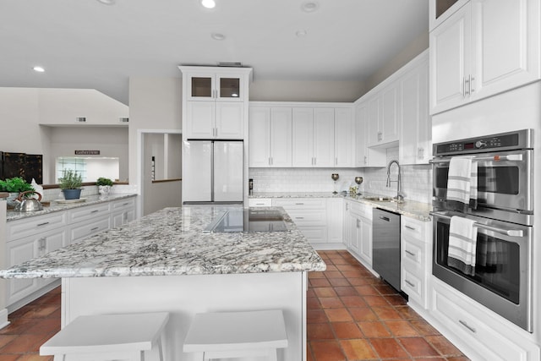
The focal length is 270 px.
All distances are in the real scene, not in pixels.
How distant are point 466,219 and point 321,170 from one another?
3106mm

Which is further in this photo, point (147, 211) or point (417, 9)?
point (147, 211)

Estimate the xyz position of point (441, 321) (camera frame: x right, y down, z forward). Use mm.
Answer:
(1255, 1035, 2012)

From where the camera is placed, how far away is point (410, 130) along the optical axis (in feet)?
9.39

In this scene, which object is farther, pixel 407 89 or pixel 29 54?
pixel 29 54

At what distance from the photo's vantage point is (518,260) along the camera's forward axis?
4.65ft

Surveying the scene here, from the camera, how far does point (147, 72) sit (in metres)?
4.31

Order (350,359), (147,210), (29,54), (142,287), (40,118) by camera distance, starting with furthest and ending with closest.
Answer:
(40,118) → (147,210) → (29,54) → (350,359) → (142,287)

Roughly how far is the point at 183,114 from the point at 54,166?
711 cm

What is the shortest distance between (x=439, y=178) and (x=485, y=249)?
594 millimetres

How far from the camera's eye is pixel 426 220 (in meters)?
2.21

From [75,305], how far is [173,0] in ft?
8.60

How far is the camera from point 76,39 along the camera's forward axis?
10.8 ft

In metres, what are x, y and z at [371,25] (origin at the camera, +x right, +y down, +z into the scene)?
(1.10, -1.68, 2.99)

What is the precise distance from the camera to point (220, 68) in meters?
3.98

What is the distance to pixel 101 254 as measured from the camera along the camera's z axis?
3.63 feet

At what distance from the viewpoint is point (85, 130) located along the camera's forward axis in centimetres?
858

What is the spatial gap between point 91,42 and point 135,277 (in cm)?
345

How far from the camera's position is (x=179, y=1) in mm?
2576

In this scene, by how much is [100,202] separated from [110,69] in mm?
2094

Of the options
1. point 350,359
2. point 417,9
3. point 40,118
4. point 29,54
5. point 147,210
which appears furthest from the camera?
point 40,118

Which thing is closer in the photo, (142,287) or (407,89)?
(142,287)

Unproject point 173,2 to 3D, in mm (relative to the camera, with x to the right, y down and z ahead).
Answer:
(-919, -1685, 2604)
